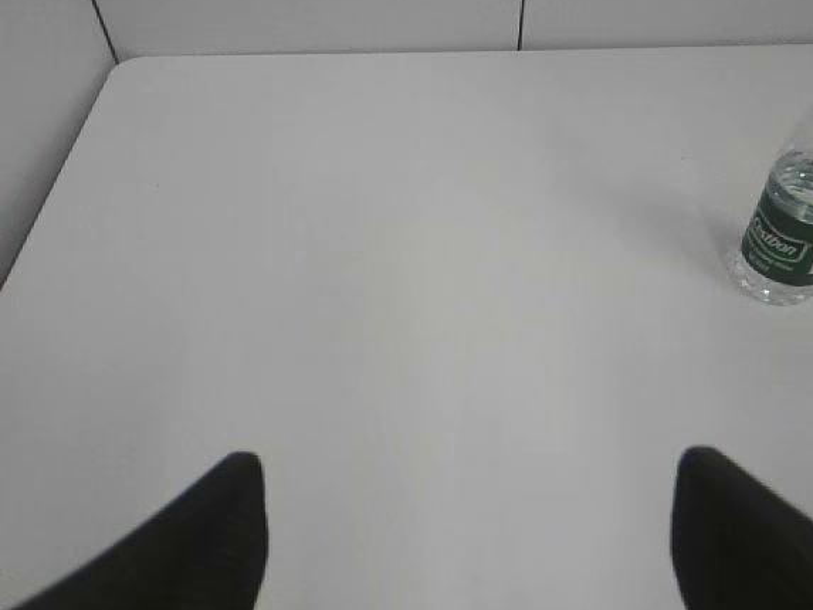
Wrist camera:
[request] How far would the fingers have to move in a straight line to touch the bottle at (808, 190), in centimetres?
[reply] 38.3 cm in a straight line.
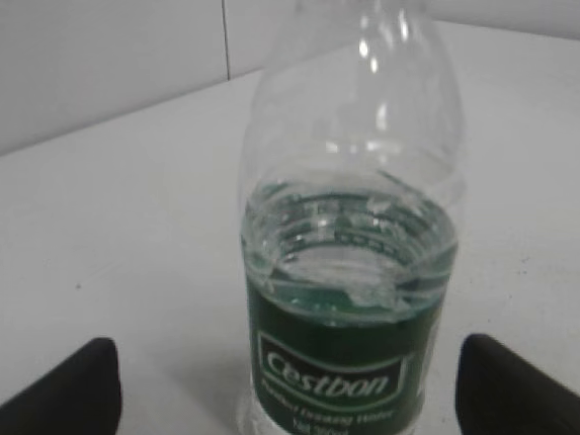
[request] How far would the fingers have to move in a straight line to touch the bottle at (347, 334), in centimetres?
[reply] 1.8 cm in a straight line.
